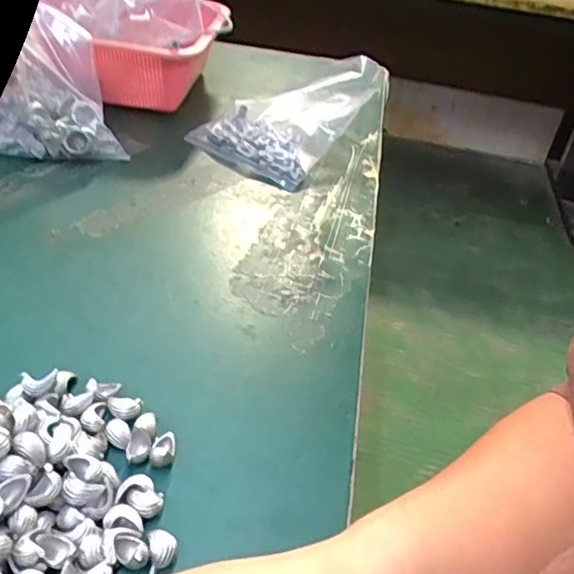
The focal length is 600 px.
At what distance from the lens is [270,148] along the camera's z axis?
0.58m

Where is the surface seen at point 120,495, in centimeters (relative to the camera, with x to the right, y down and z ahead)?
(-8.3, 10.4, 29.7)

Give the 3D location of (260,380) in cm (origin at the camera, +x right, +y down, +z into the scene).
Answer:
(-1.6, 5.9, 37.4)

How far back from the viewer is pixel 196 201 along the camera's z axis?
0.53 m

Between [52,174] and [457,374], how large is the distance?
1.12 metres

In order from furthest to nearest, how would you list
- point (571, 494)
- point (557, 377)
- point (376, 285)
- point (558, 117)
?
point (558, 117) > point (376, 285) > point (557, 377) > point (571, 494)

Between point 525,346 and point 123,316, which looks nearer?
point 123,316

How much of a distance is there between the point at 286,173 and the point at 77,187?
0.624 ft

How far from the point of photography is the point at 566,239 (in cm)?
189.4

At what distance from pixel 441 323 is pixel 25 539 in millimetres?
1398

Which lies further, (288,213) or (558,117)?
(558,117)

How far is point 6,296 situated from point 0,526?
0.19 metres

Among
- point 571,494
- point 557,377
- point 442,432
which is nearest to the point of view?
point 571,494

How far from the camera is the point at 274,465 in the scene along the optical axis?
1.076ft

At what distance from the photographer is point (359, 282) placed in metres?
0.47

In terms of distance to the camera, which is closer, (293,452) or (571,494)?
(571,494)

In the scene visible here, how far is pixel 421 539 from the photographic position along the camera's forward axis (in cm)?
21.7

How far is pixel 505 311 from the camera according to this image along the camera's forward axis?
1.66m

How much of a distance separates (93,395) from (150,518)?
0.268 ft

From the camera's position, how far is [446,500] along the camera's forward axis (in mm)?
241

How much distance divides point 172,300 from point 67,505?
172 millimetres

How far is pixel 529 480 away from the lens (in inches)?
10.29

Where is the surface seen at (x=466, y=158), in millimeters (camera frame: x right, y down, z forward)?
(669, -476, 2227)
